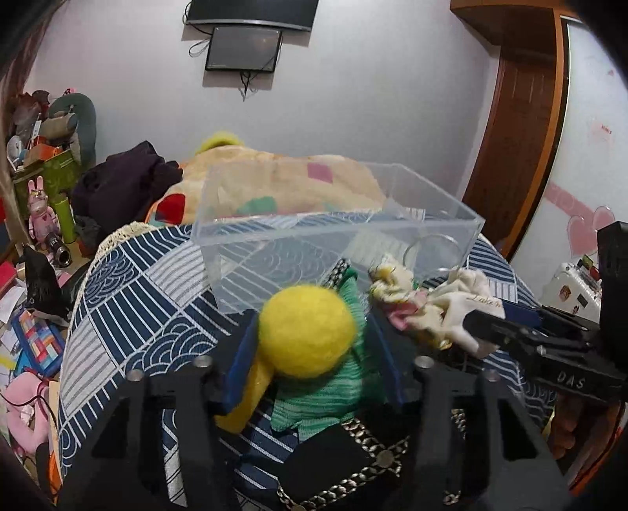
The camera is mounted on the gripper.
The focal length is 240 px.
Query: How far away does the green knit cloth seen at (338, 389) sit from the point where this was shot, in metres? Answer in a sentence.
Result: Seen from the camera, the green knit cloth seen at (338, 389) lies at a depth of 0.109 m.
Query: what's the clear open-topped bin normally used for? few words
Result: storing or organizing small items
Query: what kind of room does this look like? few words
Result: a cluttered bedroom
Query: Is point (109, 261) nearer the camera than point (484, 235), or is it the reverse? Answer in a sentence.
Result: Of point (109, 261) and point (484, 235), the camera is closer to point (109, 261).
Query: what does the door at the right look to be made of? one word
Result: wood
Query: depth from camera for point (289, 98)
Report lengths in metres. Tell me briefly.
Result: Point (289, 98) has a depth from the camera of 1.244 m.
